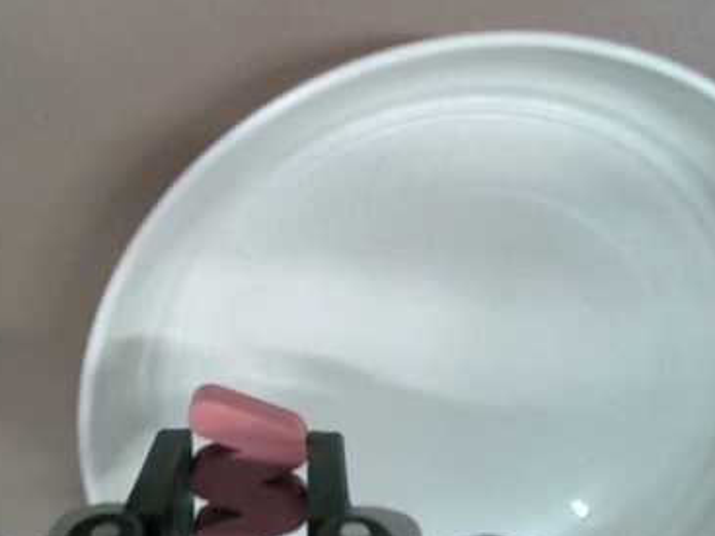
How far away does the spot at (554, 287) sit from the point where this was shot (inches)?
about 8.1 in
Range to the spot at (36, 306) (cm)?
about 19.4 cm
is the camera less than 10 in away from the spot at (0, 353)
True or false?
true
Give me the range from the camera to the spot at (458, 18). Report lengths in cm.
about 18.3 cm
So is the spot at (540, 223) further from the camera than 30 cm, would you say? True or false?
false
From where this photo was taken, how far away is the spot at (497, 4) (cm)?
about 18.3 cm
